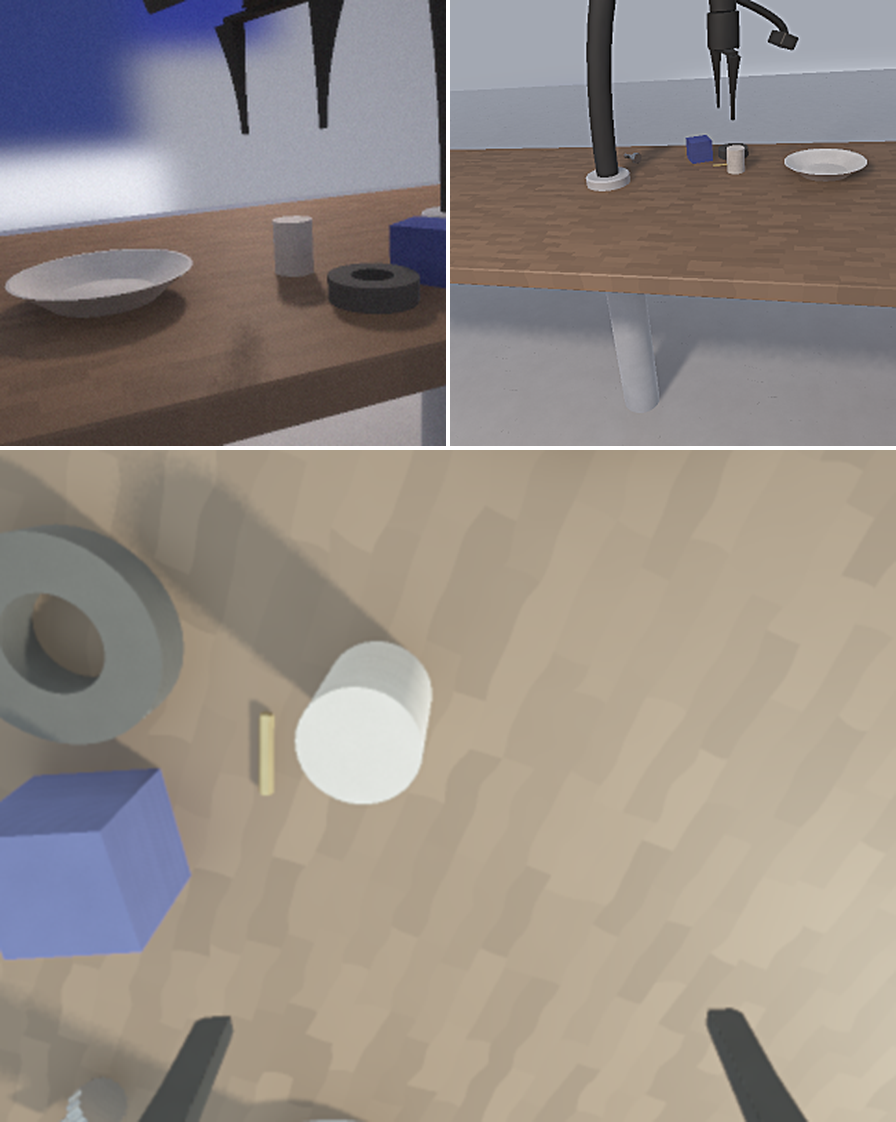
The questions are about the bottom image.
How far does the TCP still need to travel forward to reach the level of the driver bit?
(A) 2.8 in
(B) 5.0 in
(B)
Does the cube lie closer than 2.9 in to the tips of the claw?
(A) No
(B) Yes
(A)
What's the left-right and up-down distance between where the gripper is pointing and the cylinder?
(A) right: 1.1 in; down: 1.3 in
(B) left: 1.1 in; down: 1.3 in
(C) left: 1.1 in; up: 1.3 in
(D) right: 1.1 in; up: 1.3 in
(C)
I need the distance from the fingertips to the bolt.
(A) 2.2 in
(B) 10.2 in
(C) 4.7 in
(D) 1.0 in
(B)
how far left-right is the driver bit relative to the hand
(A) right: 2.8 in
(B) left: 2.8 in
(B)
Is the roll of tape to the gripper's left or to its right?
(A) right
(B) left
(B)
